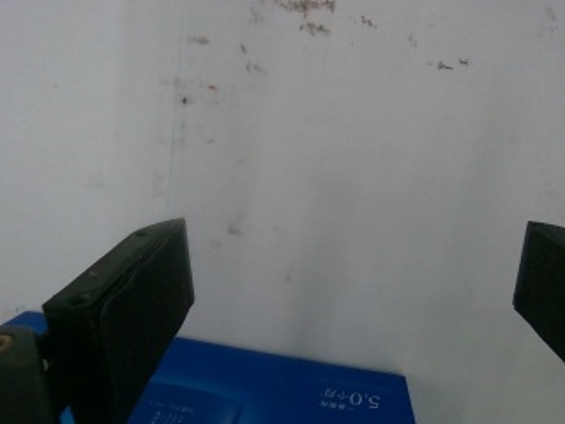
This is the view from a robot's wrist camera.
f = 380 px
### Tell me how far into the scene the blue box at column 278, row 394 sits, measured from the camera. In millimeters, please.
210 millimeters

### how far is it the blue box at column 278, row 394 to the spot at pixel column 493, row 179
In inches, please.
6.5 inches

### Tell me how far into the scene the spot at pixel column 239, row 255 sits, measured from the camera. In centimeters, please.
22.9 centimeters

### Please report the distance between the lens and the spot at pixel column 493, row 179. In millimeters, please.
198 millimeters

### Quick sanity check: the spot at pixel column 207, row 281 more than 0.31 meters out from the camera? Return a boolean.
false

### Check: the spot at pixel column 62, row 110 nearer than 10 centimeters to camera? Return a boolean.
false

